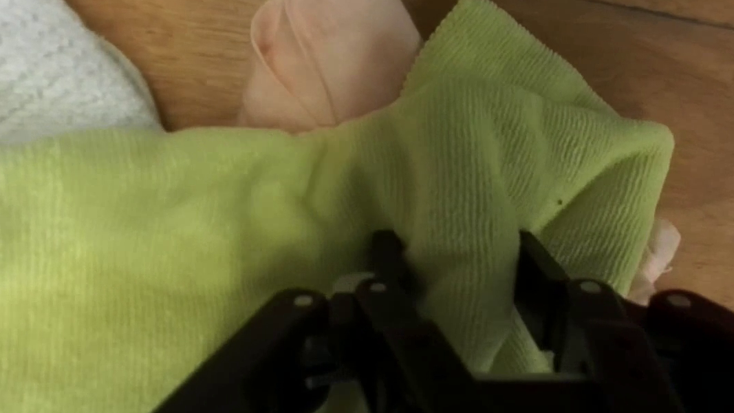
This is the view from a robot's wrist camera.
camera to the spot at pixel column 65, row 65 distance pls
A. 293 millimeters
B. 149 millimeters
B
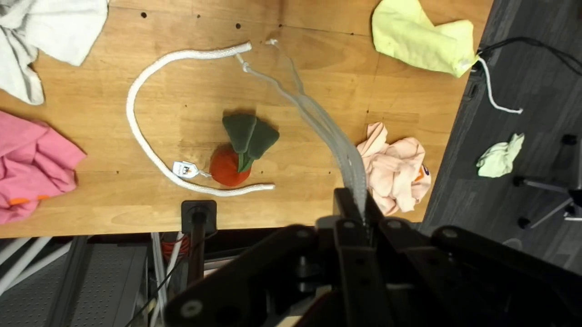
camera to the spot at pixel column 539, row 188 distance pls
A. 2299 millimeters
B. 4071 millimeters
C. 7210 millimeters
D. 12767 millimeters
A
